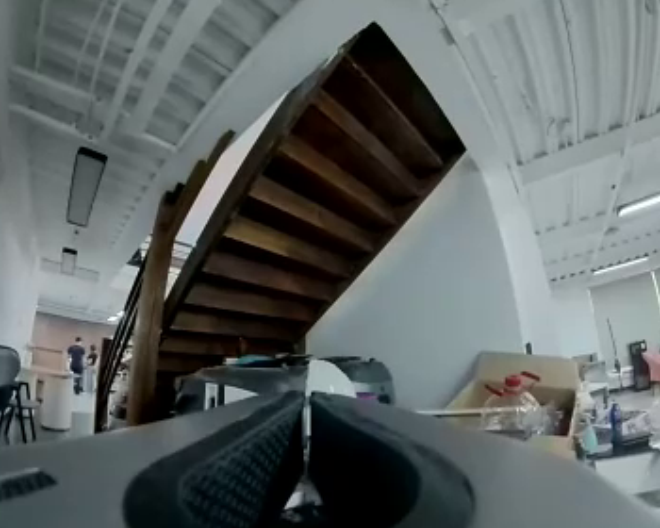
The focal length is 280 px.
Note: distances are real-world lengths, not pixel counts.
What's the straight distance from the spot at (x=413, y=61) over to the spot at (x=381, y=234)? 1.26 meters
Report the depth value at the spot at (x=172, y=168). 1.73 meters
What's the distance to the spot at (x=510, y=289) from the camera position? 1.63 meters
Please identify which of the spot at (x=381, y=234) and the spot at (x=413, y=61) is nearest the camera. the spot at (x=413, y=61)
How far away does the spot at (x=315, y=276) sit from the point where this was shot? 2.23 meters
